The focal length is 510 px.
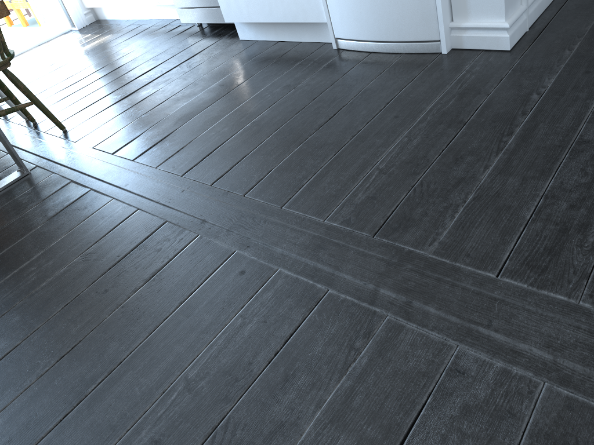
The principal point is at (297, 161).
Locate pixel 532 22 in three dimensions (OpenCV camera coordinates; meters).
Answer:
(1.04, -0.61, 2.26)

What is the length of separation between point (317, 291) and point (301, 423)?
0.34m

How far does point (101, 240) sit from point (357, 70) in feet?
4.31

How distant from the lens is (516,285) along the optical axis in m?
1.15

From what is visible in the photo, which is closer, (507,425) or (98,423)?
(507,425)

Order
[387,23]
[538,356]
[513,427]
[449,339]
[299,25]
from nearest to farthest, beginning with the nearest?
[513,427] < [538,356] < [449,339] < [387,23] < [299,25]

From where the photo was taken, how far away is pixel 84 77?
339cm

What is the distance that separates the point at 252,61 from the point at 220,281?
64.2 inches

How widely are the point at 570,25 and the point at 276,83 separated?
4.28 ft

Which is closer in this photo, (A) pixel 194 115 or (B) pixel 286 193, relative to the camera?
(B) pixel 286 193

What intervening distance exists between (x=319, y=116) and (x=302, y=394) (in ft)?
3.96

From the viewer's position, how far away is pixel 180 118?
2.41 meters

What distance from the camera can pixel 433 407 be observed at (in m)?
0.98

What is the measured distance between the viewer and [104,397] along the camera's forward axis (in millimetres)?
1198

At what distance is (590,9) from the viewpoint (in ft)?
7.33

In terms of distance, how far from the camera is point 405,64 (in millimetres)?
2265

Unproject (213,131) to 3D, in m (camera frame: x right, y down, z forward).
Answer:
(-0.36, -0.13, 2.21)

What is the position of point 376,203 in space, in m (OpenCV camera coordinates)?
(0.24, 0.12, 1.53)

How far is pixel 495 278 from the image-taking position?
3.89 ft

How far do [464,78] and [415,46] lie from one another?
38 centimetres

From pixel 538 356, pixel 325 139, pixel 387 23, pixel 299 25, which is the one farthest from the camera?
pixel 299 25

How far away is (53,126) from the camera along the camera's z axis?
2.78m

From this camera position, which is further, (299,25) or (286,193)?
(299,25)
